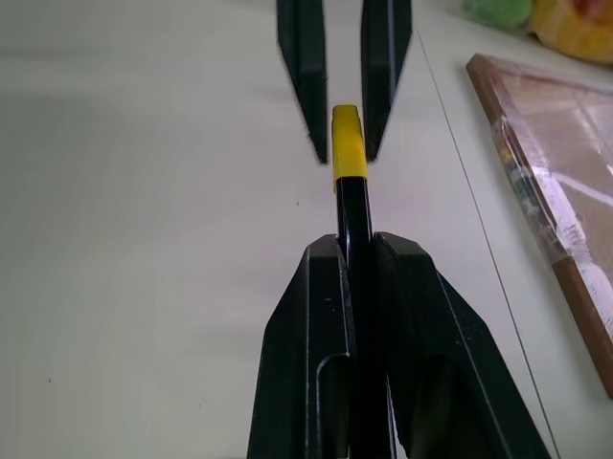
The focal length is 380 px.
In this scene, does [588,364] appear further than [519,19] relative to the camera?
No

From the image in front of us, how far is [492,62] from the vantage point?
0.368m

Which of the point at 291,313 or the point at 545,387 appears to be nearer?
the point at 291,313

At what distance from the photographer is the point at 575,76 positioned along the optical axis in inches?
16.18

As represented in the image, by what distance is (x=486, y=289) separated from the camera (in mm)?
259

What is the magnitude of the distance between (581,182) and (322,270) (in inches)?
13.85

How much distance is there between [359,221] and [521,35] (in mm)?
502

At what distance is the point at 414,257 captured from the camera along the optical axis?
0.075 meters

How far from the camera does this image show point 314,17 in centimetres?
10.9

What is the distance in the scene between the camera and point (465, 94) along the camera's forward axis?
36.3 centimetres

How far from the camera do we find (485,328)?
64 millimetres

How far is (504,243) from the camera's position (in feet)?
0.927

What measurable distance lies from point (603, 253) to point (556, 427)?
146mm

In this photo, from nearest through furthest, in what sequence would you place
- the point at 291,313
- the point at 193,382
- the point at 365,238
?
1. the point at 291,313
2. the point at 365,238
3. the point at 193,382

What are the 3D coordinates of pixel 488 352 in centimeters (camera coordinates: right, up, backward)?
(3.0, -2.0, -6.0)

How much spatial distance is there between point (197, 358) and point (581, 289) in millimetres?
256

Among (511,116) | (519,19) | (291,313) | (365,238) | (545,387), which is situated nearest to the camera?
(291,313)

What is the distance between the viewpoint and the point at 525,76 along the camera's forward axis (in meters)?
0.379

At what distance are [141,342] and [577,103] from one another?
46.1 cm

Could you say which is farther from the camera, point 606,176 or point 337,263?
point 606,176

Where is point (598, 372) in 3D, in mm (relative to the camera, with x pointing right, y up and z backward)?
(196, -95, -247)

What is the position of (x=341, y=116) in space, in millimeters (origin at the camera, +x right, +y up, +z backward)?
(12, 35, -118)

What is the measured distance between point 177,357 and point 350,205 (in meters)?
0.123
